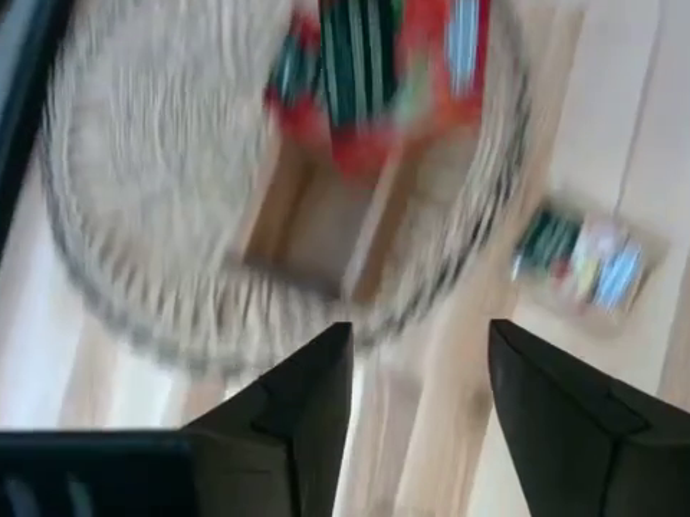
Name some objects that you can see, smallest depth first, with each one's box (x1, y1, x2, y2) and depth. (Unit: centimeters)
- red snack packet: [264, 11, 329, 148]; 25.5 cm
- wooden box: [237, 139, 421, 302]; 31.0 cm
- round woven placemat: [39, 0, 530, 379]; 34.9 cm

